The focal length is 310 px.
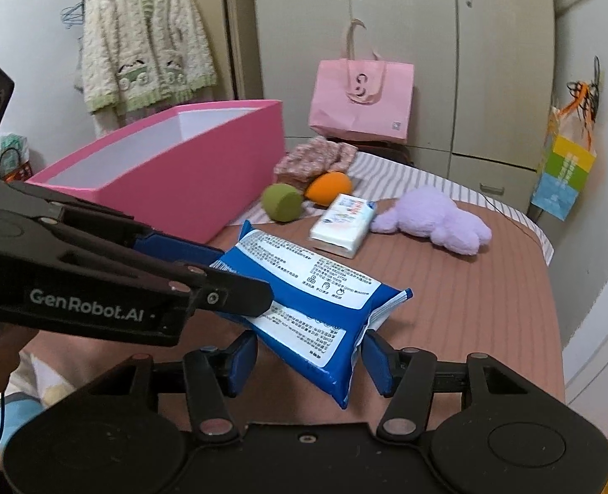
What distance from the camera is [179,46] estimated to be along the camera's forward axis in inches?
39.59

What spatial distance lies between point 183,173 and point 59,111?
1.55 metres

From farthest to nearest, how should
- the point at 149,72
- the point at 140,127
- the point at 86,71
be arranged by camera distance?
the point at 149,72 > the point at 86,71 > the point at 140,127

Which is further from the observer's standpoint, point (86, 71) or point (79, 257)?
point (86, 71)

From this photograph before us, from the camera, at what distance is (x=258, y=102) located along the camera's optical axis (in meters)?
0.40

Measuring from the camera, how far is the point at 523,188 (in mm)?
925

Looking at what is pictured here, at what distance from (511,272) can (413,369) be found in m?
0.24

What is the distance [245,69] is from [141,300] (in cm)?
137.7

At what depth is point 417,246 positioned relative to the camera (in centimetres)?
28.9

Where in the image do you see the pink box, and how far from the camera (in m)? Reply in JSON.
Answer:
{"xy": [203, 181], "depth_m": 0.283}

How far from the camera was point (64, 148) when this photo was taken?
3.945ft

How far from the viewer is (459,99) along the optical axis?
85.5 centimetres

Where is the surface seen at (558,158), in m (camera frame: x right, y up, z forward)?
(0.550, 0.205, 0.493)

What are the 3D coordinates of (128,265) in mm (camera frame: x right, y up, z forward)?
(-58, -5, 91)

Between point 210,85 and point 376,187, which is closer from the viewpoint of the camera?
point 376,187

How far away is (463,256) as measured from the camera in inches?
10.83

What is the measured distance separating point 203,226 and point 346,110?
756 mm

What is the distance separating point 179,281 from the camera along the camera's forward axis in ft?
0.34
